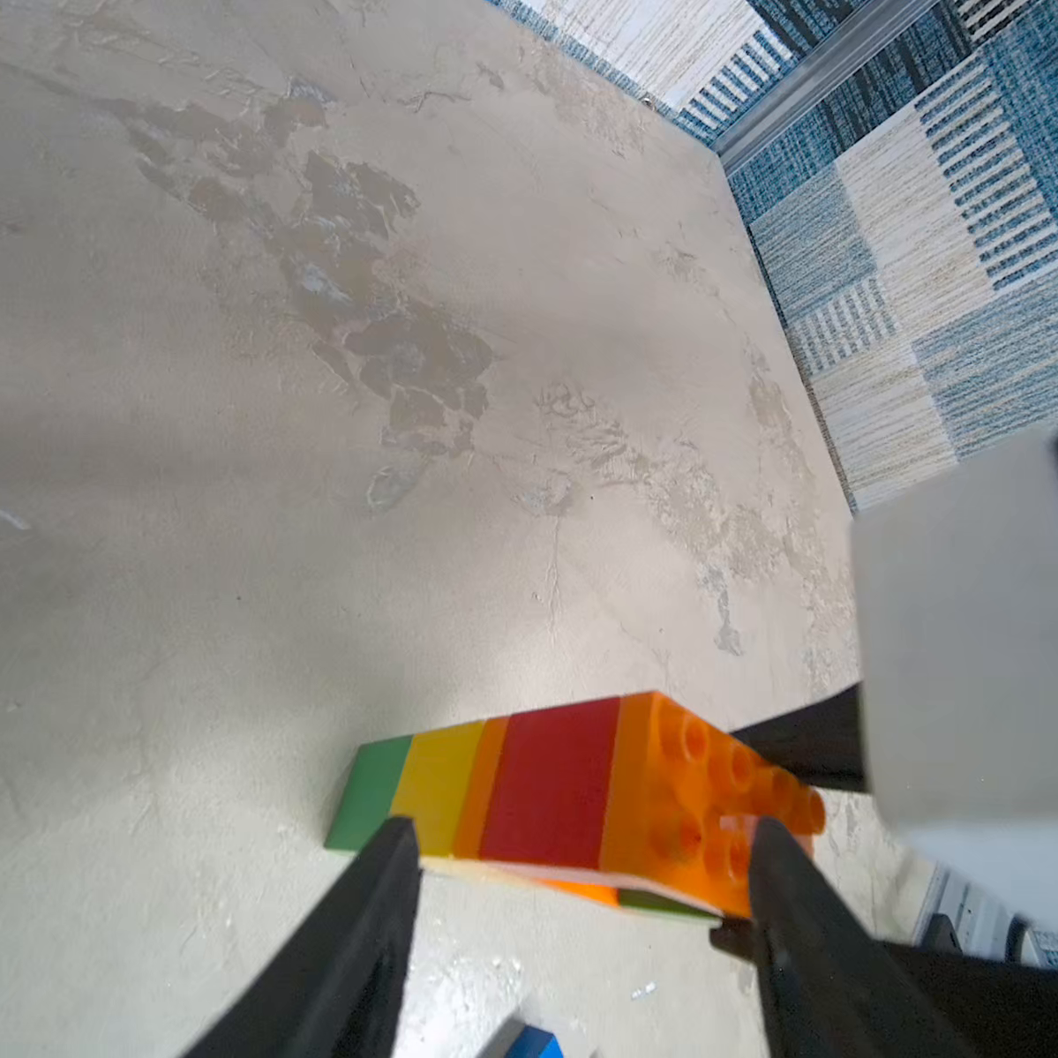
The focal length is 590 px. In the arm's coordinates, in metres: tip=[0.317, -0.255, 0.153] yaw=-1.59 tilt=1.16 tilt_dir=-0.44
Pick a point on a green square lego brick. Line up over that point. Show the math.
Green square lego brick: at (365, 802)
Where the gripper would land: (288, 865)
Error right in the picture ≈ 0.013 m
Error up in the picture ≈ 0.015 m
Picture right, in the arm's axes = (cos(yaw), sin(yaw)) = (cos(-1.59), sin(-1.59)) = (-0.019, -1.000)
Picture up, in the arm's axes = (-sin(yaw), cos(yaw)) = (1.000, -0.019)
Move = error right · picture right + error up · picture up = 0.013 · (-0.019, -1.000) + 0.015 · (1.000, -0.019) = (0.015, -0.013) m
Goal = tip + move = (0.317, -0.255) + (0.015, -0.013) = (0.332, -0.268) m
Distance to move = √(0.015² + (-0.013)²) = 0.01985 m
Lined up already (within 0.02 m)? 0.01985 < 0.02, so yes
